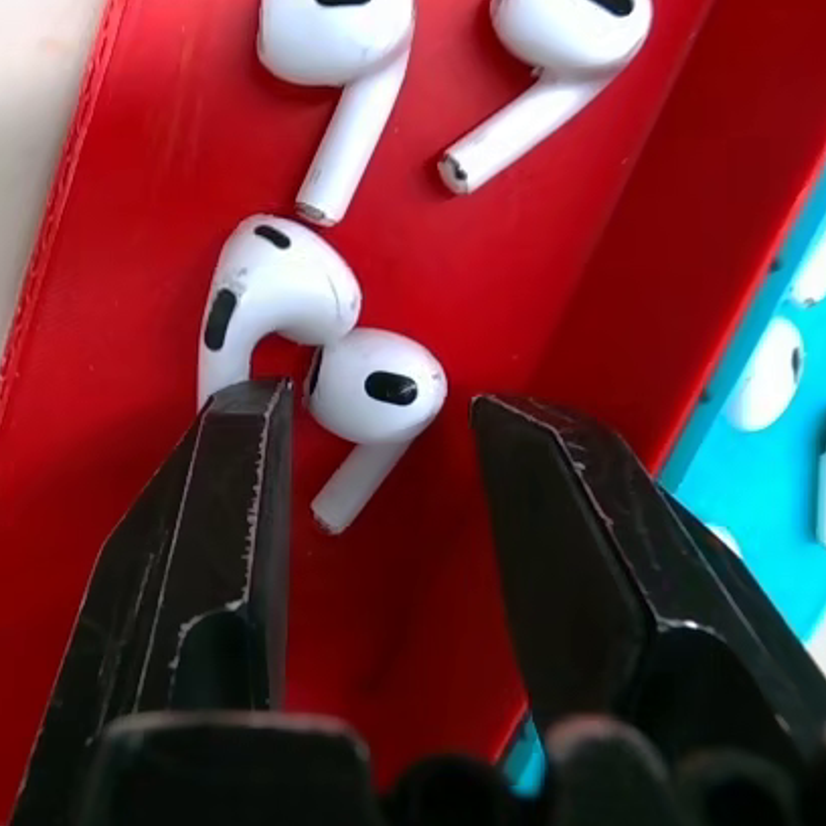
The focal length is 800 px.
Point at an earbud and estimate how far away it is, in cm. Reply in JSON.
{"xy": [377, 391], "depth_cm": 10.0}
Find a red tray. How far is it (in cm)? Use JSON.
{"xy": [77, 488], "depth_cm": 10.8}
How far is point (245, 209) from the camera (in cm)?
10.1
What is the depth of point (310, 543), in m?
0.12
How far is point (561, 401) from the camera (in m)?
0.11
